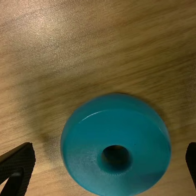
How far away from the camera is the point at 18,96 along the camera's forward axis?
0.096 metres

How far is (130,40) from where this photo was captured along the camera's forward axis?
82 mm

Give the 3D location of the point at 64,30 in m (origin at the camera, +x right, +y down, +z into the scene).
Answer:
(-0.017, -0.034, 0.083)

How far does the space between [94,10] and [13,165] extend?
81 millimetres

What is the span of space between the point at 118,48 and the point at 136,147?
0.053m

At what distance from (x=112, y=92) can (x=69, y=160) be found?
4.4 centimetres

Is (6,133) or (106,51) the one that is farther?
(6,133)

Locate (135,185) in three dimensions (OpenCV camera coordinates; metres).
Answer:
(0.021, 0.049, 0.089)

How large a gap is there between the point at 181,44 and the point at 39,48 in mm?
75

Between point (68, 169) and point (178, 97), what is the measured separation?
7.4 cm

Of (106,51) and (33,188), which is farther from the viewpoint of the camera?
(33,188)

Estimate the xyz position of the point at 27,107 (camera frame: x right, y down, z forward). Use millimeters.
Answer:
(-42, 6, 98)

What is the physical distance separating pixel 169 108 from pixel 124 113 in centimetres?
3.4

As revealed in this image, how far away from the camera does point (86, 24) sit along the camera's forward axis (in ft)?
0.265

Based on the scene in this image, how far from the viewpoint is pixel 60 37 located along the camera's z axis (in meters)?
0.084

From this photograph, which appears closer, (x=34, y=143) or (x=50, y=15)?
(x=50, y=15)

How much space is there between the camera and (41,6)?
0.080m

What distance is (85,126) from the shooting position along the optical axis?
7.9 centimetres

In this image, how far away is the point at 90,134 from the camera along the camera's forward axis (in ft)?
0.262

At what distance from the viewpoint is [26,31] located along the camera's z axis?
0.084 m

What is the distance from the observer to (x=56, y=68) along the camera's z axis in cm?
8.9
